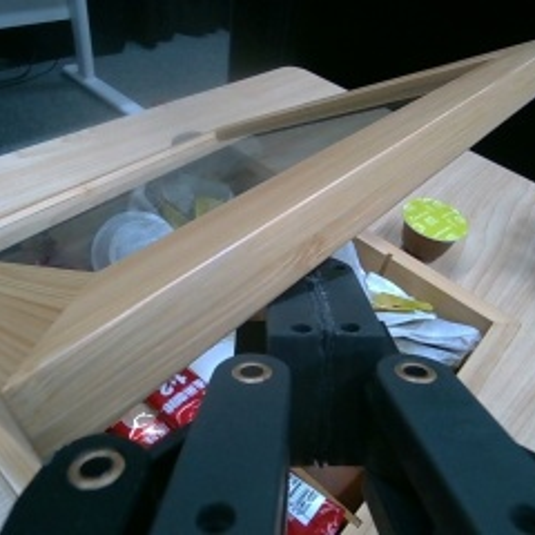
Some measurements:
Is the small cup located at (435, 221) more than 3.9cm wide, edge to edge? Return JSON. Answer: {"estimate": true}
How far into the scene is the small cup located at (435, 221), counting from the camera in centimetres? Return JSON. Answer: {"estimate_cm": 38.4}
